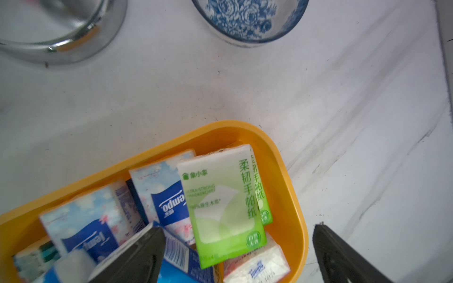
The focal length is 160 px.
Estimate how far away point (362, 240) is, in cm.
24.1
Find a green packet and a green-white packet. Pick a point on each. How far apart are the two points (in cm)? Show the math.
Green packet: pixel (217, 178), depth ≈ 11.7 cm
Green-white packet: pixel (265, 209), depth ≈ 14.2 cm
Offset in the image plane ≈ 5.0 cm
Depth offset = 14.2 − 11.7 = 2.5 cm
Distance = √(offset in the image plane² + depth offset²) = √(5.0² + 2.5²) = 5.6 cm
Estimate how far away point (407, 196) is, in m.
0.25
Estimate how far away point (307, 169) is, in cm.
21.3
